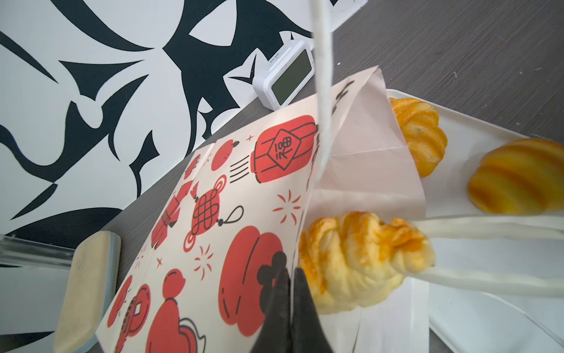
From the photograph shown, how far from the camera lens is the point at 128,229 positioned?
421 millimetres

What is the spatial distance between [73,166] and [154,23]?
31.2cm

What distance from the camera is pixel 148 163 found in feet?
1.54

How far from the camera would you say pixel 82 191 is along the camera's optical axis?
430 mm

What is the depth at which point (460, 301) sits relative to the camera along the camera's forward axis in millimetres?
190

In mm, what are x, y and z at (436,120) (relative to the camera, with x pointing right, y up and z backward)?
(189, 58, -253)

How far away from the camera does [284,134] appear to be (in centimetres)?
16.6

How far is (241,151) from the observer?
0.20 m

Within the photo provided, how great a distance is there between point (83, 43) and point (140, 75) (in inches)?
3.13

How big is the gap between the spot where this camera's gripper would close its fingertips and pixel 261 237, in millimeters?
33

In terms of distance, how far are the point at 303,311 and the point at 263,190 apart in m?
0.09

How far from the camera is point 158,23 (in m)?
0.36

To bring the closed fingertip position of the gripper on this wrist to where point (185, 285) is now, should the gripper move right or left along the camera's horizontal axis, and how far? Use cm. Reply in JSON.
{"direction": "left", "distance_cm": 7.7}

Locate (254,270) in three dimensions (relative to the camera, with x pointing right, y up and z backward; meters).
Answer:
(-0.020, -0.055, -0.114)

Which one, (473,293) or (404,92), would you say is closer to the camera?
(473,293)

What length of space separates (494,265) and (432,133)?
0.14 m

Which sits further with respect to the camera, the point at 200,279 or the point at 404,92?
the point at 404,92

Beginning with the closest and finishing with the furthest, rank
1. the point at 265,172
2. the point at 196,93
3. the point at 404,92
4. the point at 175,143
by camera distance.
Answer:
the point at 265,172 → the point at 404,92 → the point at 196,93 → the point at 175,143

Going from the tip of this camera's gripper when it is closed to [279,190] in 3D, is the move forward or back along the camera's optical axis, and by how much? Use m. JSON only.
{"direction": "forward", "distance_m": 0.038}

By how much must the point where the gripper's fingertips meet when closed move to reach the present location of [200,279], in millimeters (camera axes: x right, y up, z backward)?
(-62, -22, -45)

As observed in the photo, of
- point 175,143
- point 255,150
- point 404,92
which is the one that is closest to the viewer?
point 255,150

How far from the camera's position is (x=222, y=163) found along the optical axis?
0.21 meters

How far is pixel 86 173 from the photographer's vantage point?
1.367 ft

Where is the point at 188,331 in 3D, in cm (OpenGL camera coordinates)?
(-6.4, -9.6, -12.4)

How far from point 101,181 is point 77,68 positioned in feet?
0.73

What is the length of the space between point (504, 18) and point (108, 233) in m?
0.81

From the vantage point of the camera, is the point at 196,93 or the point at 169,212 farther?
the point at 196,93
